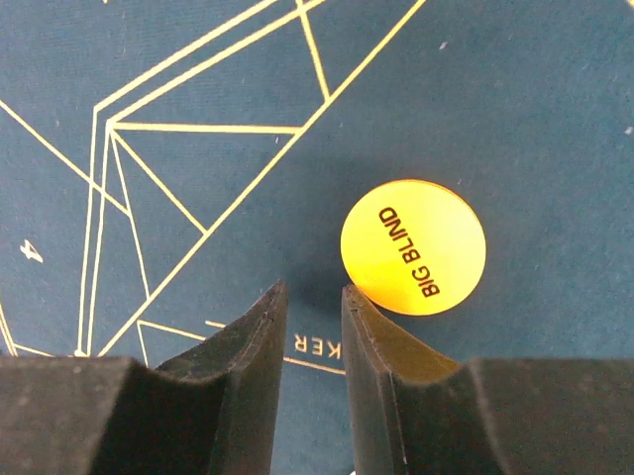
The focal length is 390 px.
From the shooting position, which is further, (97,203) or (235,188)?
(97,203)

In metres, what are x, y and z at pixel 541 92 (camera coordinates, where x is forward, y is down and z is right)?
(0.104, -0.040, 0.061)

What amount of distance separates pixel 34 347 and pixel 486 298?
27.4 centimetres

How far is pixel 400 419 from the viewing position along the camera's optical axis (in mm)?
55

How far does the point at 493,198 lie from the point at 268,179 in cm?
7.7

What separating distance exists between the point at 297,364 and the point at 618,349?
117 millimetres

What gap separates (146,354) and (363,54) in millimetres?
184

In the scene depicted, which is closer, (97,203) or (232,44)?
(232,44)

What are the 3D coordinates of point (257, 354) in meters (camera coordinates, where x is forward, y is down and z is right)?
(0.083, 0.024, -0.013)

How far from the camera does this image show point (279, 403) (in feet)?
0.61

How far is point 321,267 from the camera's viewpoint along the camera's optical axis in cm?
14.9

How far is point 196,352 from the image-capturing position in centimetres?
8.2

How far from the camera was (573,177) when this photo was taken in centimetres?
10.9

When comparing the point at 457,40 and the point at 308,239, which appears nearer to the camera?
the point at 457,40

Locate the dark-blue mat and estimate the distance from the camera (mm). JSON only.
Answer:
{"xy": [516, 110], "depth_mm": 108}

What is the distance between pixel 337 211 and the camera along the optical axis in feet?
0.46

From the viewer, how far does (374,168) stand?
5.05 inches

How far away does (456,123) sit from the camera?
0.12 meters
